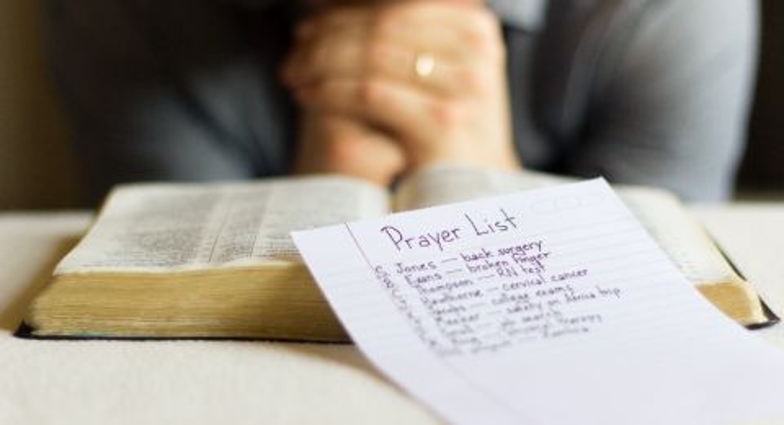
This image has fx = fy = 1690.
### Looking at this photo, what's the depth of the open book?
approximately 71.8 centimetres

